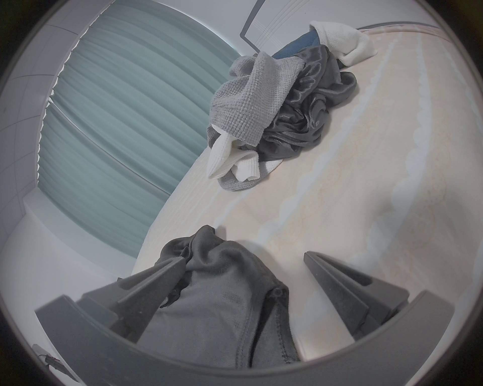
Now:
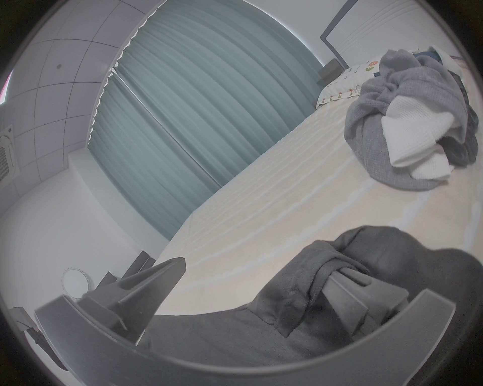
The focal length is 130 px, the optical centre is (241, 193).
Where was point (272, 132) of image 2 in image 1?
[206, 133]
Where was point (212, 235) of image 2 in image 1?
[157, 243]
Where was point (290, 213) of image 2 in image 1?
[188, 216]
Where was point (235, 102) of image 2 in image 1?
[166, 112]
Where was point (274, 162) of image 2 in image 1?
[198, 168]
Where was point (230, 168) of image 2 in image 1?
[175, 175]
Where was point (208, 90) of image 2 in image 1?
[139, 104]
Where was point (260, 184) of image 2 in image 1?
[186, 191]
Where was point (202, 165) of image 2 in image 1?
[148, 179]
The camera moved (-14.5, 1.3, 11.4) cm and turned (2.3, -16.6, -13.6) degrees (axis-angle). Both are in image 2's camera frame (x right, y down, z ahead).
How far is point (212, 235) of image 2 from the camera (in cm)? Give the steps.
Same point in image 1: (157, 243)
Lens distortion: too large to triangulate
Depth: about 43.4 cm
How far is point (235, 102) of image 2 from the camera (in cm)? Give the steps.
Same point in image 1: (166, 112)
Lens distortion: too large to triangulate
Depth: about 112.3 cm
